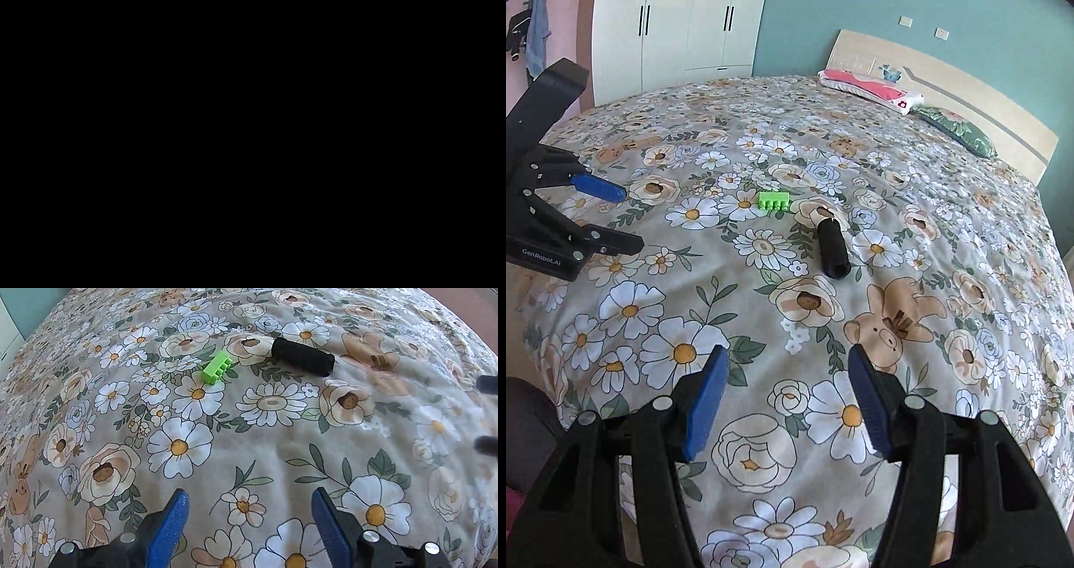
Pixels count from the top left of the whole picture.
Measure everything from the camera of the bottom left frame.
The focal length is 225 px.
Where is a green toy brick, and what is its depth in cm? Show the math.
Position in the image: (217, 367)
Opposite edges: (204, 382), (229, 354)
Size in the image = √((229 − 204)² + (382 − 354)²) = 38 px
Real size ≈ 5.0 cm
Depth = focal length × real size / size in the image = 225 × 5.0 / 38 = 29.6 cm
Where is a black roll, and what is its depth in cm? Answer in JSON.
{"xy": [303, 357], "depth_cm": 27.6}
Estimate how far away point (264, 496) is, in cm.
20.1
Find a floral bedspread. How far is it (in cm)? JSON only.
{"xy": [268, 449], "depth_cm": 22.9}
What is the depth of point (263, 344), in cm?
32.6
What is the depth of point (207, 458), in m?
0.227
